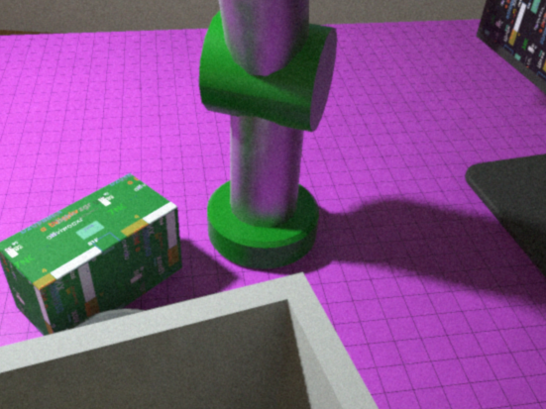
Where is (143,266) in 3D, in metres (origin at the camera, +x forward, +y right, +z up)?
(0.502, -0.110, -0.053)

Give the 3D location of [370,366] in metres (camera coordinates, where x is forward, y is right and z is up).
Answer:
(0.477, 0.078, -0.130)

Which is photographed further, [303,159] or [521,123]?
[521,123]

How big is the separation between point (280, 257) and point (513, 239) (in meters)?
0.238

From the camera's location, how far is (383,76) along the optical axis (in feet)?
2.771

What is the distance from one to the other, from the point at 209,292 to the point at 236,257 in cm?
4.1

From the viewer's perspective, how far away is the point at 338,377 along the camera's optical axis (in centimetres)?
21.2

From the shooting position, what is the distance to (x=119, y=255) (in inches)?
18.56

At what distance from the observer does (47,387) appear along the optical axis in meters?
0.220

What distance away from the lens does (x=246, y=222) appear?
0.546 meters

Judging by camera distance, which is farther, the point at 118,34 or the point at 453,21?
the point at 453,21

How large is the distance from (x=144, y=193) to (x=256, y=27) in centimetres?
18.4

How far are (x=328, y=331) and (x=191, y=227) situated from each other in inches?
14.89

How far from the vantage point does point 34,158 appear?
66.3 centimetres

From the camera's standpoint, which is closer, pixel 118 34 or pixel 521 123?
pixel 521 123

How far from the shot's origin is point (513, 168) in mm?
674

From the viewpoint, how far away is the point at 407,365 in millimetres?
479
